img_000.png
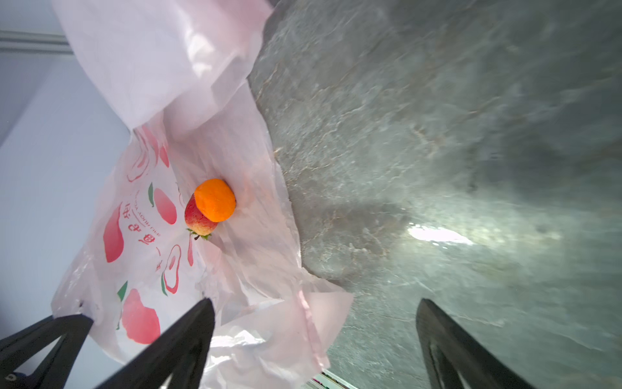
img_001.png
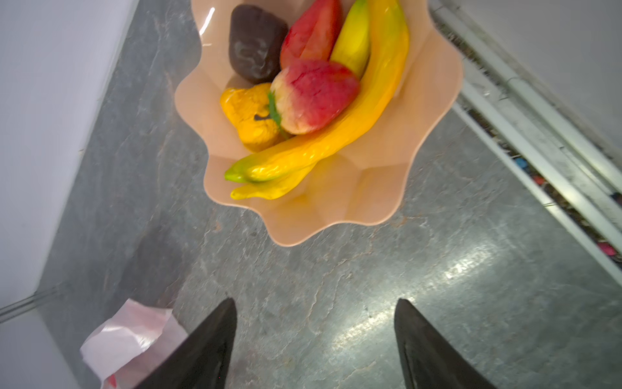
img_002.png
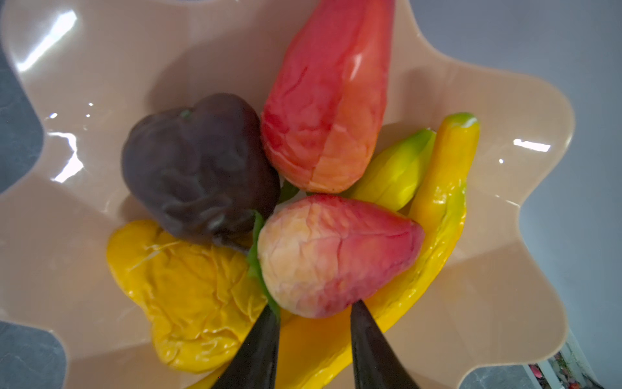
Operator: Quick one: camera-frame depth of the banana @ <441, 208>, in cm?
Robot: Close to 9.7 cm.
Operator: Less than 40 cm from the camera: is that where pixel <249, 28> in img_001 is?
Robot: Yes
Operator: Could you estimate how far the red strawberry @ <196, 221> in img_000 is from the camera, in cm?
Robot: Roughly 30.6 cm.
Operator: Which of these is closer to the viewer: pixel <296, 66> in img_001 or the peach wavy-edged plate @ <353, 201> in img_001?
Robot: It looks like pixel <296, 66> in img_001 is nearer.
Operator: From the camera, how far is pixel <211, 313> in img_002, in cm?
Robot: Roughly 9.1 cm.
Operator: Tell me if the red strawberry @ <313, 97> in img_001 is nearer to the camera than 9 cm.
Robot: No
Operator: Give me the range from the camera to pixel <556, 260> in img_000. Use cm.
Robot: Estimated at 11.5 cm.
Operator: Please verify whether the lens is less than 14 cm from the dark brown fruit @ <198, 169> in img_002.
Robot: Yes
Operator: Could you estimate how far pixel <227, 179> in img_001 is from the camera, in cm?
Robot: I'd say 19.8 cm.
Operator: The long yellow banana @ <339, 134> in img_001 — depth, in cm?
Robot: About 18.9 cm from the camera.
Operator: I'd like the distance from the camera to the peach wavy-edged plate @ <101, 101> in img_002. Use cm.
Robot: 8.5 cm from the camera.
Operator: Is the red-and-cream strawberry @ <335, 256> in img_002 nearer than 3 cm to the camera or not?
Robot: No
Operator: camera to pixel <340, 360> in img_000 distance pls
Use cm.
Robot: Close to 28.4 cm.
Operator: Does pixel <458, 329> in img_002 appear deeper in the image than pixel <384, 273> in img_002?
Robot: Yes
